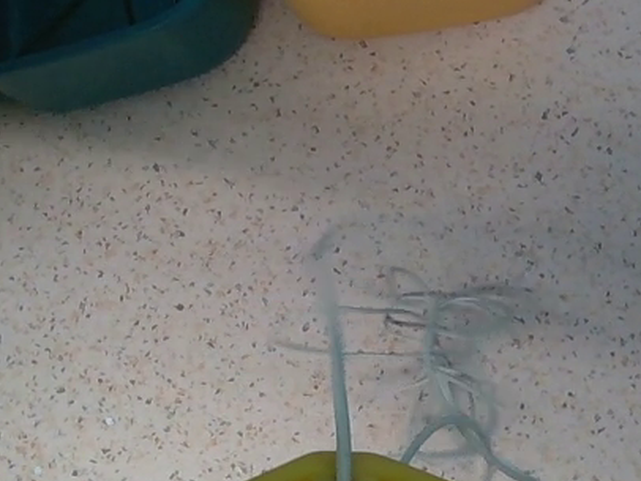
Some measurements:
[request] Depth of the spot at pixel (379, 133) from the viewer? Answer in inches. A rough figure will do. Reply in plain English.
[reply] The depth of the spot at pixel (379, 133) is 12 inches.
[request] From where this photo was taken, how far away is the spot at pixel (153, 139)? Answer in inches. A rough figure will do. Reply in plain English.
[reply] From the lens, the spot at pixel (153, 139) is about 13 inches away.
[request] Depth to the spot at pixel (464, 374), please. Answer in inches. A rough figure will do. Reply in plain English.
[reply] Relative to the camera, the spot at pixel (464, 374) sits at a depth of 11 inches.
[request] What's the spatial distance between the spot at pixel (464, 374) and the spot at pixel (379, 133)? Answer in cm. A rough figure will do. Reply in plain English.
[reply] Measured in 3D, the distance from the spot at pixel (464, 374) to the spot at pixel (379, 133) is 12 centimeters.
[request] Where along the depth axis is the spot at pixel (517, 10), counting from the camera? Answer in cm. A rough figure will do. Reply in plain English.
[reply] Looking through the camera, the spot at pixel (517, 10) is about 30 centimeters away.
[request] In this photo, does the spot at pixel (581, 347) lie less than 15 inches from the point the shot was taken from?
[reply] yes
